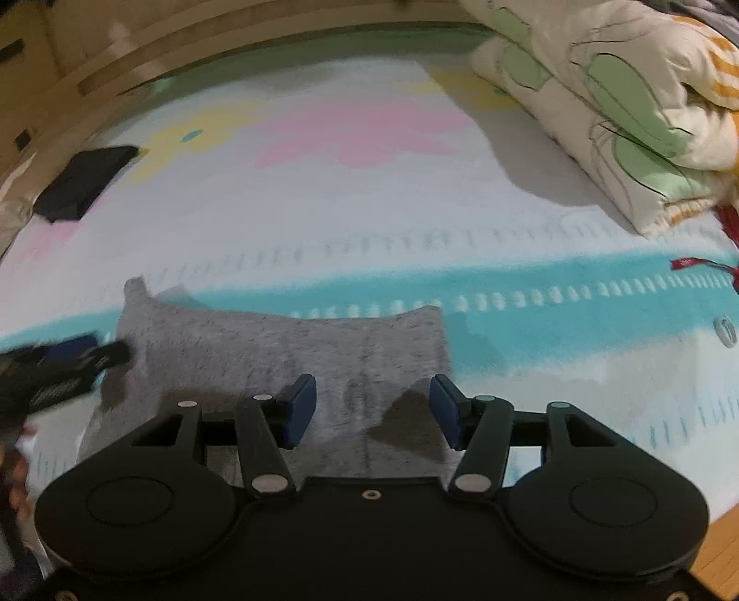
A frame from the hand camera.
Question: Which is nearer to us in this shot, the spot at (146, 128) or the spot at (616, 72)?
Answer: The spot at (616, 72)

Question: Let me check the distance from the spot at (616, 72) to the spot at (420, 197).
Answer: About 255 mm

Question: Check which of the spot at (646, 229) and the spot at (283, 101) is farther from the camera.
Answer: The spot at (283, 101)

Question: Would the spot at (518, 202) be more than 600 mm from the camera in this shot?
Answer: No

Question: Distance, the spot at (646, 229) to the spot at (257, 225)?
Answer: About 434 mm

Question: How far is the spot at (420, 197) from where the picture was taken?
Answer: About 346 mm

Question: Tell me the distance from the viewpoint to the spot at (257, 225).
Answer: About 347 mm

